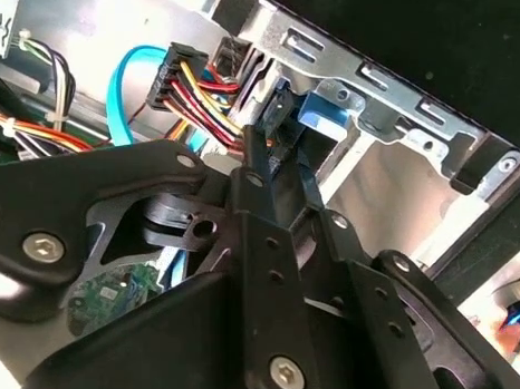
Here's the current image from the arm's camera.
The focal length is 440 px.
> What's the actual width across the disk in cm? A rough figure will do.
About 1 cm.
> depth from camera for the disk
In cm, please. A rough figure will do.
About 14 cm.
